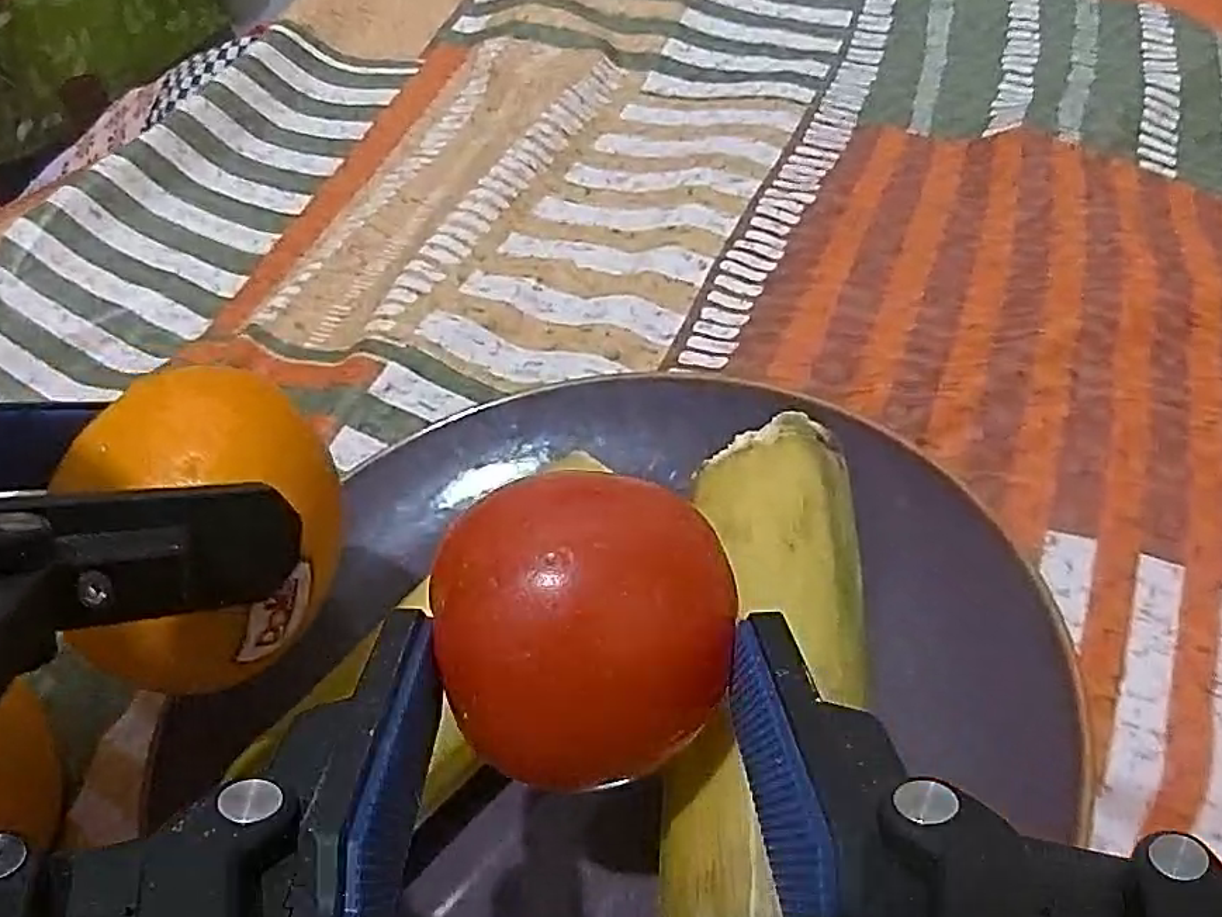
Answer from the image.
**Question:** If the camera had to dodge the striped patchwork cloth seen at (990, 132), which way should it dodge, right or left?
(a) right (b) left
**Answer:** (b)

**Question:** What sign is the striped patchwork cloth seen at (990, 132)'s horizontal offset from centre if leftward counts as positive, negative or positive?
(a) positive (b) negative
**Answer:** (b)

